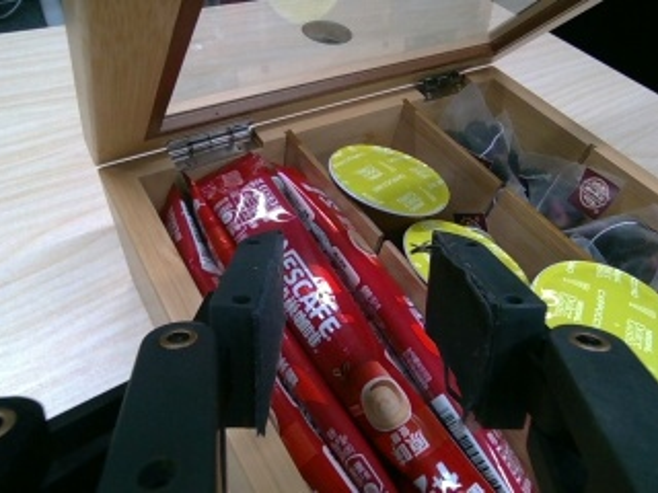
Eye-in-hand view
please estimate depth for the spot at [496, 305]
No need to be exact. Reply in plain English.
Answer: Around 7 cm.
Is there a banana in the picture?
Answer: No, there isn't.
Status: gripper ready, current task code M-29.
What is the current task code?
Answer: M-29
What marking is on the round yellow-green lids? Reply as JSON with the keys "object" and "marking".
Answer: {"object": "round yellow-green lids", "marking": "white printed lettering"}
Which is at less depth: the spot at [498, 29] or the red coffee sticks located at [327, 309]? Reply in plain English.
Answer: The red coffee sticks located at [327, 309] are in front.
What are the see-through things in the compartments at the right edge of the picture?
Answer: They are see-through tea bags with dark contents.
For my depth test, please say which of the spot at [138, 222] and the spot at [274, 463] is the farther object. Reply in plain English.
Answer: The spot at [138, 222] is the more distant one.
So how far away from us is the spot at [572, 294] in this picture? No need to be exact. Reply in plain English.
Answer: It's 15 cm away.
